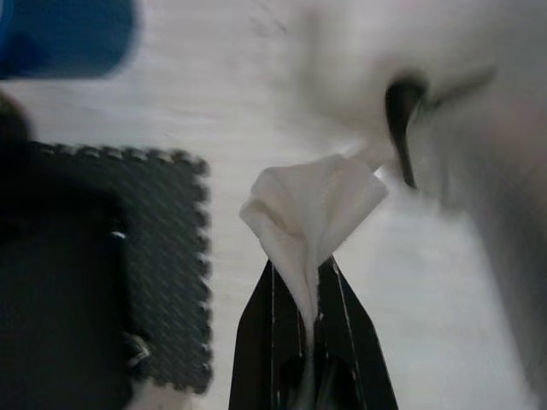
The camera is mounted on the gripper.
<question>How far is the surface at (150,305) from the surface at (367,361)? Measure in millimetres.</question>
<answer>approx. 751 millimetres</answer>
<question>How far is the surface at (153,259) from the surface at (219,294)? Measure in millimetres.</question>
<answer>approx. 151 millimetres</answer>
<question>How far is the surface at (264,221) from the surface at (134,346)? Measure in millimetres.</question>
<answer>approx. 826 millimetres</answer>
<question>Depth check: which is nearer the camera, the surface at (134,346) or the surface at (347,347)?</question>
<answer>the surface at (347,347)</answer>
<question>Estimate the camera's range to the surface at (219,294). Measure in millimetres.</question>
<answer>approx. 705 millimetres</answer>
